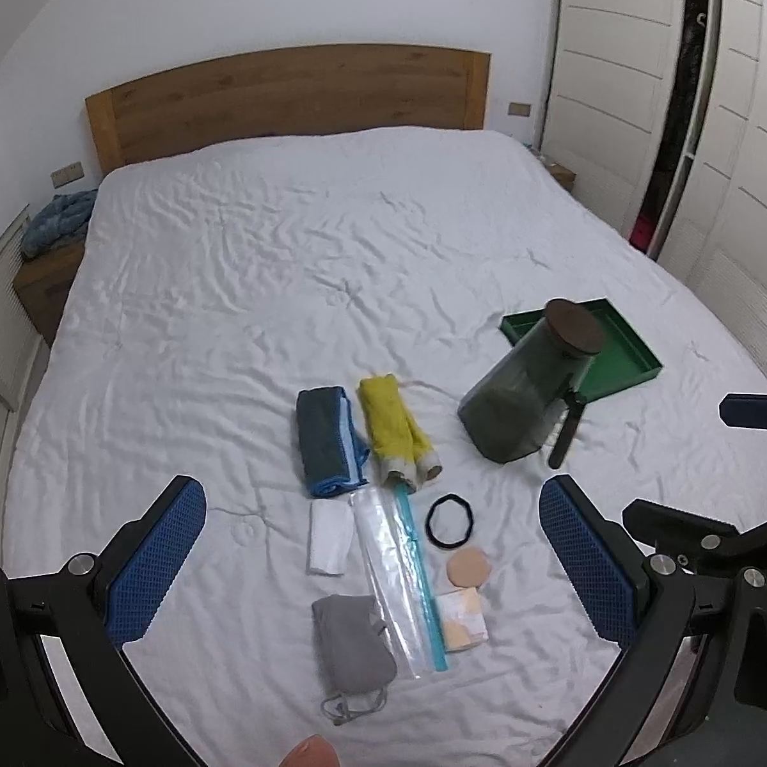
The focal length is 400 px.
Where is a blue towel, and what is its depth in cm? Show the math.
Location: (327, 439)
Edge pixels: (298, 447), (360, 437)
Apparent span = sqrt((360 - 298)^2 + (447 - 437)^2) = 63 px
True span: about 8.6 cm
Depth = focal length * true span / apparent span = 400 * 8.6 / 63 = 54.6 cm
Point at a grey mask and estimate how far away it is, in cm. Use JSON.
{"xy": [355, 649], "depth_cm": 33.9}
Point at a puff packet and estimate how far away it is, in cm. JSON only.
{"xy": [464, 618], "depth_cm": 37.8}
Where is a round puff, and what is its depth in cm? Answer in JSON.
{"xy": [467, 567], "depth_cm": 43.4}
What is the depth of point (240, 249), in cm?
89.3
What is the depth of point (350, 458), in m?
0.499
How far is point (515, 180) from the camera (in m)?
1.177
